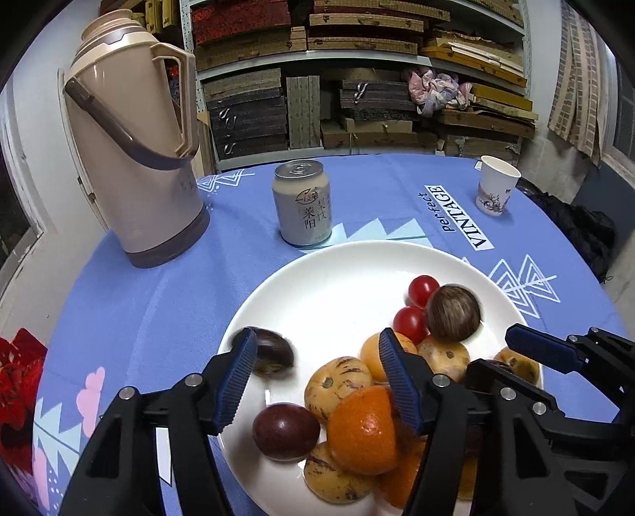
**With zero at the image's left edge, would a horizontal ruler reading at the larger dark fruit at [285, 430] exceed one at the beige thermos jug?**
yes

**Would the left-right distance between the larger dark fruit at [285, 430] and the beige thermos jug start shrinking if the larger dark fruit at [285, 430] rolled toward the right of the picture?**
no

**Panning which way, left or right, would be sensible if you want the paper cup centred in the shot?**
right

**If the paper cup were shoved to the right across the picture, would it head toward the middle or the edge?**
the edge

